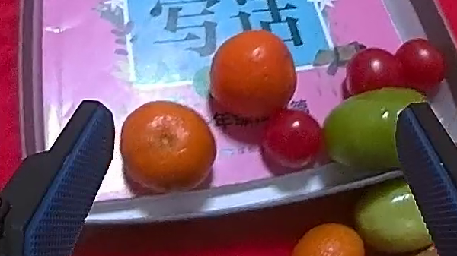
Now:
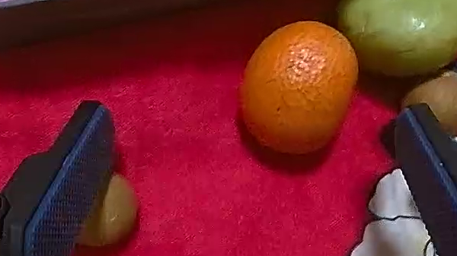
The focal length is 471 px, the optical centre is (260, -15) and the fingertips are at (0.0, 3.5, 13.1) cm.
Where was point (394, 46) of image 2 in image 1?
[390, 237]
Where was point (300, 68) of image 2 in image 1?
[326, 254]
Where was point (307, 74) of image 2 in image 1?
out of view
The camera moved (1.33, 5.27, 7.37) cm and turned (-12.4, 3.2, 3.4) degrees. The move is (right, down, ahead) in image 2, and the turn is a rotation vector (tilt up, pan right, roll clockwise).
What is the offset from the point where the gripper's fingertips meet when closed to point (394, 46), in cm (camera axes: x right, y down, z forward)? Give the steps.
Match in image 1: (390, 237)
Lens distortion: too large to triangulate
Depth ≈ 14.3 cm
Right of the camera = (x − centre x) × depth ÷ focal length = (394 − 260) × 14.3 ÷ 471 = 4.1 cm
Down from the camera = (y − centre y) × depth ÷ focal length = (46 − (-15)) × 14.3 ÷ 471 = 1.9 cm
Offset = (right, down, depth) − fingertips = (4.1, 1.9, 14.3) − (0.0, 3.5, 13.1) = (4.1, -1.6, 1.2) cm
Would closing now pinch that exact spot? no
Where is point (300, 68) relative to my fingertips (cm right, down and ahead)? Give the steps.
Match in image 1: (326, 254)
Lens distortion: too large to triangulate
Depth ≈ 12.6 cm
Right of the camera = (x − centre x) × depth ÷ focal length = (300 − 260) × 12.6 ÷ 471 = 1.1 cm
Down from the camera = (y − centre y) × depth ÷ focal length = (68 − (-15)) × 12.6 ÷ 471 = 2.2 cm
Offset = (right, down, depth) − fingertips = (1.1, 2.2, 12.6) − (0.0, 3.5, 13.1) = (1.1, -1.3, -0.5) cm
Would closing now pinch that exact spot? maybe
